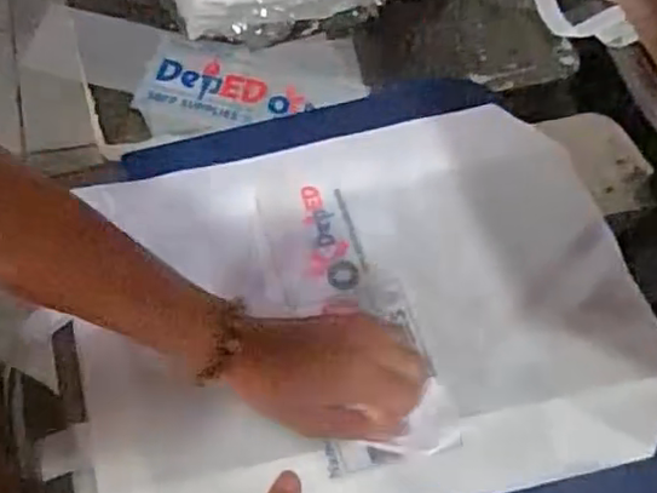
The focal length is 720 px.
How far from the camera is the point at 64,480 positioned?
0.472 m

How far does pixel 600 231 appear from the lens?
595 mm

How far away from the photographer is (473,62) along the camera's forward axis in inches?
33.97

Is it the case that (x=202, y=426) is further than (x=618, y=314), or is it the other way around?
(x=618, y=314)

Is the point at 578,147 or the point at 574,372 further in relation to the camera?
the point at 578,147

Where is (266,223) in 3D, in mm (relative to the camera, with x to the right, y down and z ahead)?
(-50, -18, 576)

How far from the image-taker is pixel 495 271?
56.9 centimetres

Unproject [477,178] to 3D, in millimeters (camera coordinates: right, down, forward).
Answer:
(114, -53, 599)

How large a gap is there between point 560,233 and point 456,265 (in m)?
0.083

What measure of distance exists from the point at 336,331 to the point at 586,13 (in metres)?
0.600

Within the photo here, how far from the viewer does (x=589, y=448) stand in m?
0.515

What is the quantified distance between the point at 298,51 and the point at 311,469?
48.3 centimetres

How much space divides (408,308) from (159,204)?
208 mm

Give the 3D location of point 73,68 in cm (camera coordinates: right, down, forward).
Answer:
(-27.7, -19.4, 76.1)

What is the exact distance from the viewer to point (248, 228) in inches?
22.47

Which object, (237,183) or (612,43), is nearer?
(237,183)

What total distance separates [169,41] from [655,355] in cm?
56.4

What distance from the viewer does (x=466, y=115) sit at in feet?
2.028

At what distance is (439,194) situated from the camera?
59.4 centimetres

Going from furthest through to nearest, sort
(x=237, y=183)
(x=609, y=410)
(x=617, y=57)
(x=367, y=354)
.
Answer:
(x=617, y=57) > (x=237, y=183) > (x=609, y=410) > (x=367, y=354)

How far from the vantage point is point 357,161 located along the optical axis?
0.602 meters

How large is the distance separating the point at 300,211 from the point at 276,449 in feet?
0.627

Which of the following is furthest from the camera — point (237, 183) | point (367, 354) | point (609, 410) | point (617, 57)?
point (617, 57)
